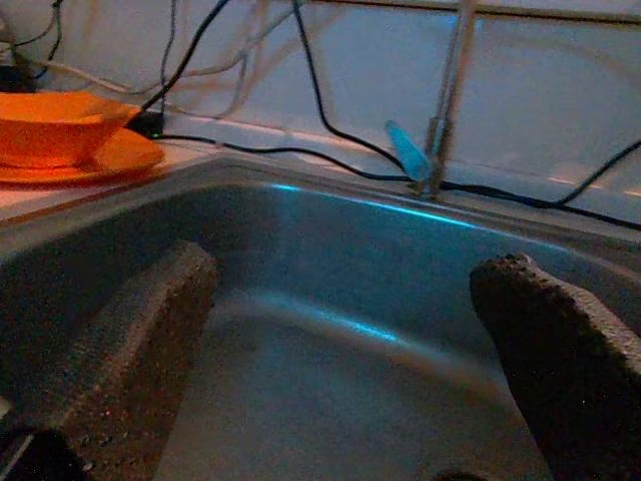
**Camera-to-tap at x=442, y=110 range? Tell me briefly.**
Looks like 0.407 m.

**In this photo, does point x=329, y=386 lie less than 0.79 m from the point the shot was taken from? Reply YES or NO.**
YES

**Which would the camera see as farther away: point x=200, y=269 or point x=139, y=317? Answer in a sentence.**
The more distant is point x=200, y=269.

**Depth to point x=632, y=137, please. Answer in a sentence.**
I'd estimate 0.393 m.

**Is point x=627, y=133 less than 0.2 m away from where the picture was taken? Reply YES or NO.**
NO

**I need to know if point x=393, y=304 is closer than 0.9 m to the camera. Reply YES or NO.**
YES

